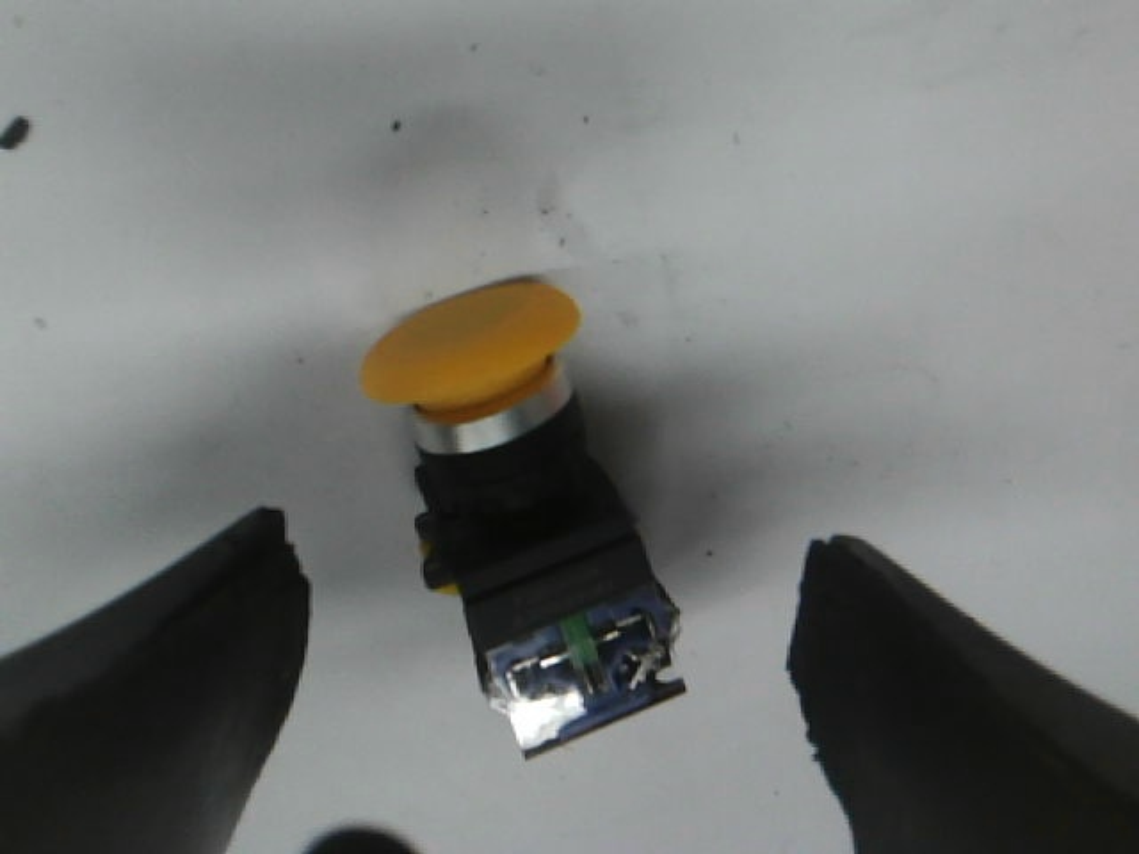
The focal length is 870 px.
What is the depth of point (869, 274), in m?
0.178
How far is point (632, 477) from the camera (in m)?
0.178
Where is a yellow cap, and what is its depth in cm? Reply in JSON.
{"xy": [481, 346], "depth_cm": 14.3}
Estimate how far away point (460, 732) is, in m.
0.183
